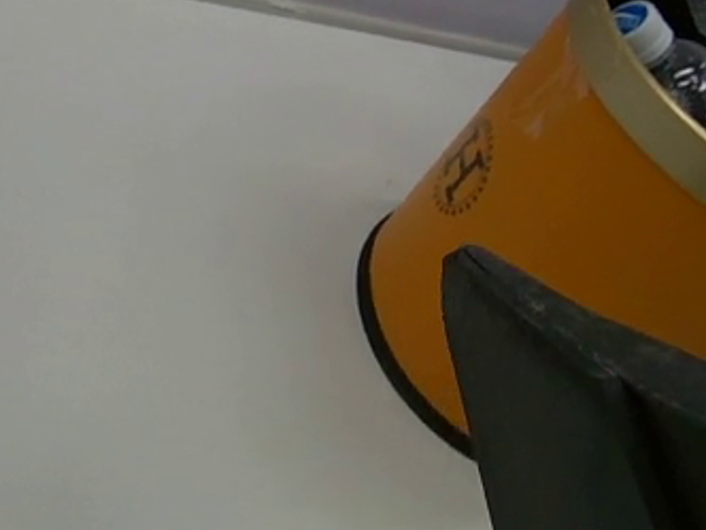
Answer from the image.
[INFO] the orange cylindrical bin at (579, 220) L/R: Right
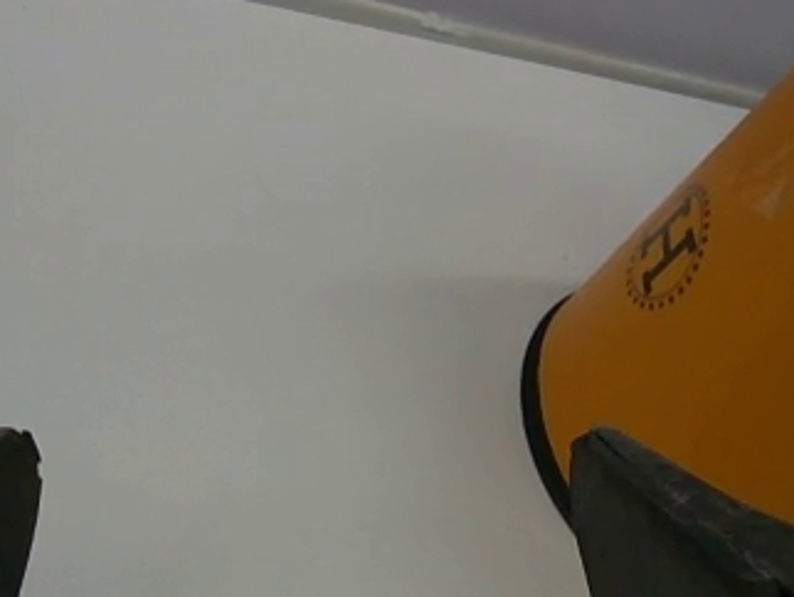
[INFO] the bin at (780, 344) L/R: Right
